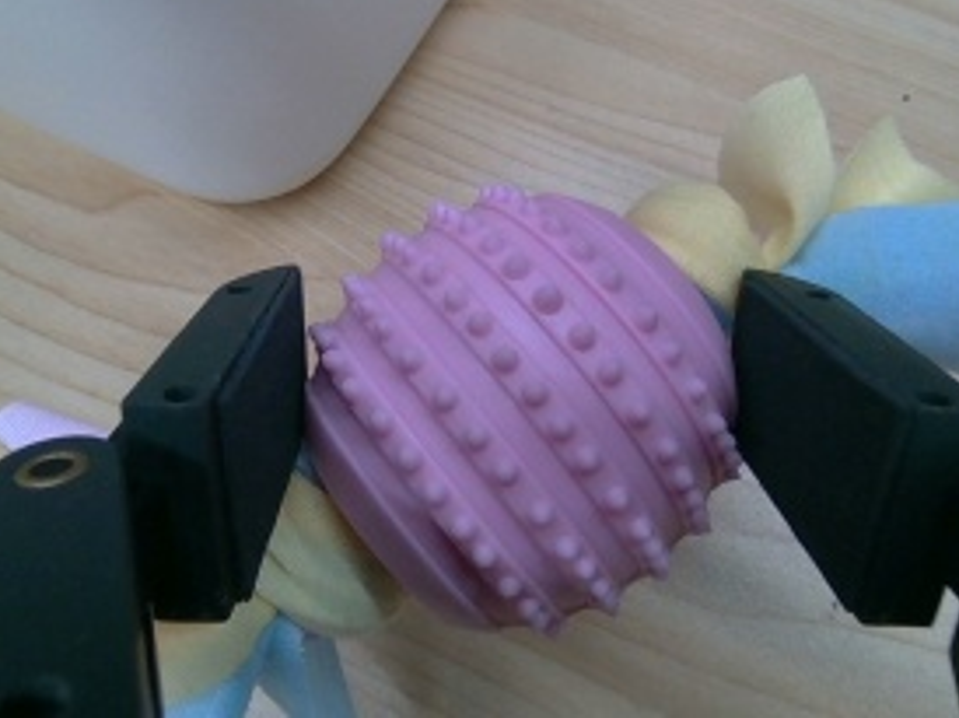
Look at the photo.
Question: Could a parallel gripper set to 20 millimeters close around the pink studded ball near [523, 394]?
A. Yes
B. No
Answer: B

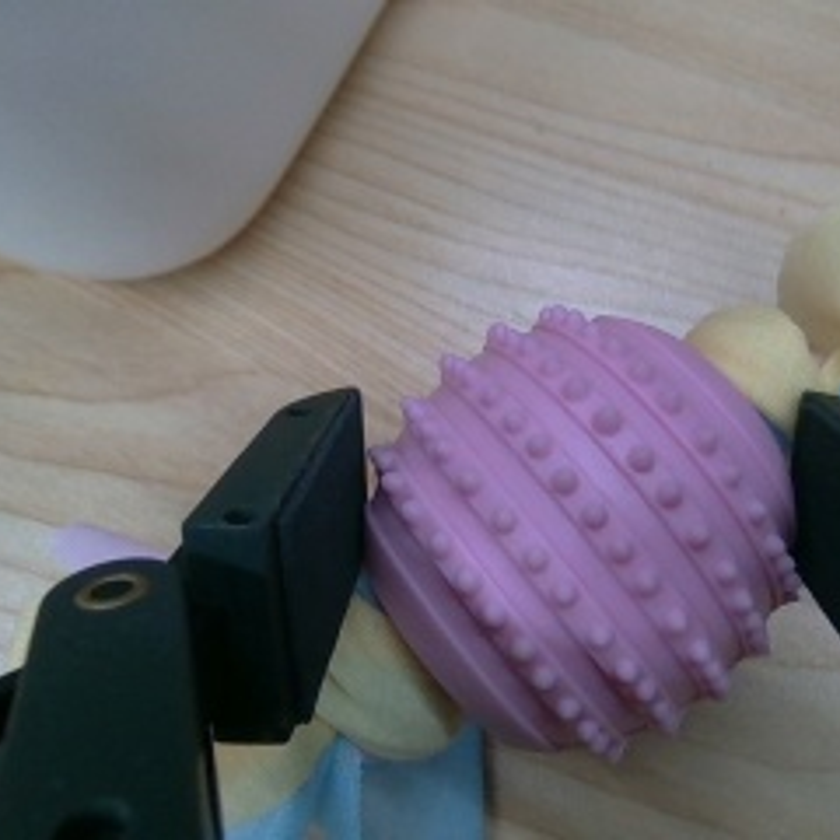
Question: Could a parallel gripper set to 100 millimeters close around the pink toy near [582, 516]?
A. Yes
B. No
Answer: A

